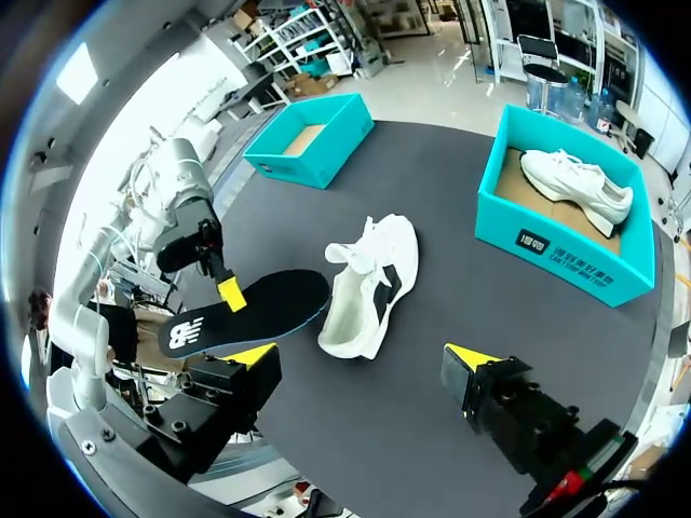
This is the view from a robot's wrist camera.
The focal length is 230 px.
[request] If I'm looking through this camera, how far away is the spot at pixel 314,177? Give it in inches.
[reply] The spot at pixel 314,177 sits 22.7 in from the camera.
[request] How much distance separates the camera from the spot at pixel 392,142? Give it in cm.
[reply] The spot at pixel 392,142 is at a depth of 59.3 cm.
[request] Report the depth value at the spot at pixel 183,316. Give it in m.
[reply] The spot at pixel 183,316 lies at roughly 0.221 m from the camera.
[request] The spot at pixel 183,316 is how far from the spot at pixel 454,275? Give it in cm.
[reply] Measured in 3D, the distance from the spot at pixel 454,275 to the spot at pixel 183,316 is 44.6 cm.
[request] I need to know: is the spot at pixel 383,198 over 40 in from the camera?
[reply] no
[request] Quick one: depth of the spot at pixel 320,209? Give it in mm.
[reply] In camera coordinates, the spot at pixel 320,209 has a depth of 598 mm.
